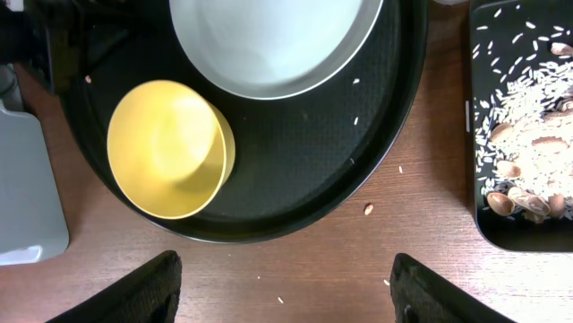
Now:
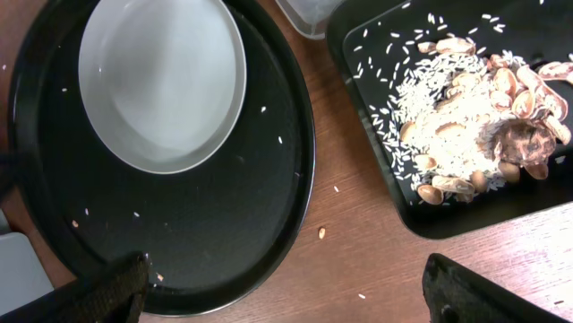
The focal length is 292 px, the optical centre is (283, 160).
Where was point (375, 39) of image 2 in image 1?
[506, 24]
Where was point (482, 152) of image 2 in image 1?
[572, 178]
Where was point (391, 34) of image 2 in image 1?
[526, 23]
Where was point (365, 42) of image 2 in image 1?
[494, 23]
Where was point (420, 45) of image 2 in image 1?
[554, 44]
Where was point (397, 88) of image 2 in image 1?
[509, 84]
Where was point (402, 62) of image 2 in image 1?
[525, 57]
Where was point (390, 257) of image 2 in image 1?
[431, 253]
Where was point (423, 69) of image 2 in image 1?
[546, 72]
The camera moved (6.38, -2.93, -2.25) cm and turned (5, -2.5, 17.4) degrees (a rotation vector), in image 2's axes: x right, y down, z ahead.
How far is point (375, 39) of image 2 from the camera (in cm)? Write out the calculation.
Same point in image 1: (506, 24)
Lens distortion: small
Corrected for the turn = (506, 24) rotated by (-5, 2.5, -17.4) degrees = (469, -10)
Disparity in x = 469 − 375 = 94 px
Pixels from centre = 469 − 283 = 186 px
Depth = (focal length × move right − pixels from centre × move ahead) ÷ disparity = (292 × 6.38 − 186 × (-2.25)) ÷ 94 = (1862.96 − (-418.5)) ÷ 94 = 2281.46 ÷ 94 = 24.3 cm
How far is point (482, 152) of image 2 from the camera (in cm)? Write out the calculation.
Same point in image 1: (572, 178)
Lens distortion: small
Corrected for the turn = (572, 178) rotated by (-5, 2.5, -17.4) degrees = (593, 111)
Disparity in x = 593 − 482 = 111 px
Pixels from centre = 593 − 283 = 310 px
Depth = (focal length × move right − pixels from centre × move ahead) ÷ disparity = (292 × 6.38 − 310 × (-2.25)) ÷ 111 = (1862.96 − (-697.5)) ÷ 111 = 2560.46 ÷ 111 = 23.1 cm
